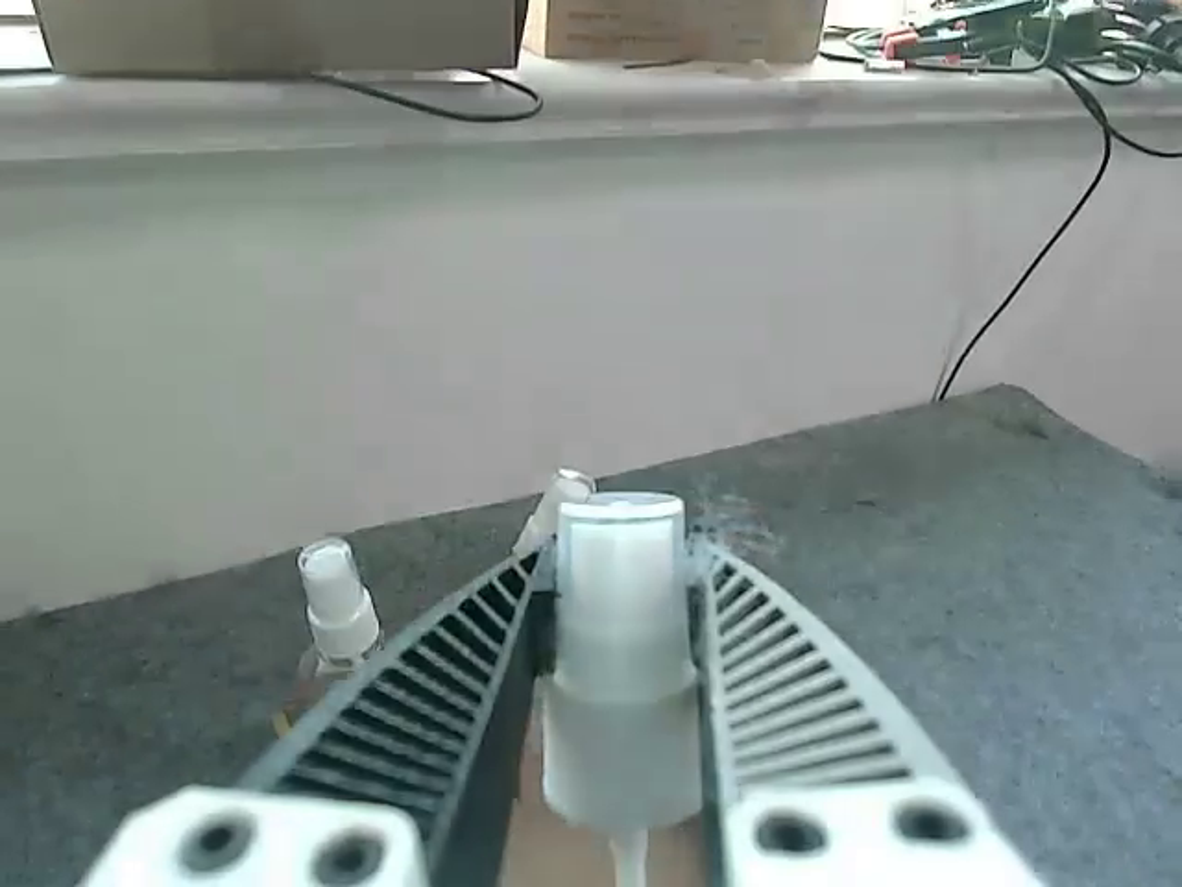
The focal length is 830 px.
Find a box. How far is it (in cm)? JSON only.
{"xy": [137, 37], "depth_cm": 31.8}
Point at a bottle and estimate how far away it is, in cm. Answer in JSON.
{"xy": [342, 618], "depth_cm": 28.6}
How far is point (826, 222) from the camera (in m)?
0.559
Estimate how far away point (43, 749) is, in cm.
37.9
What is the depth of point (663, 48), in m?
0.476
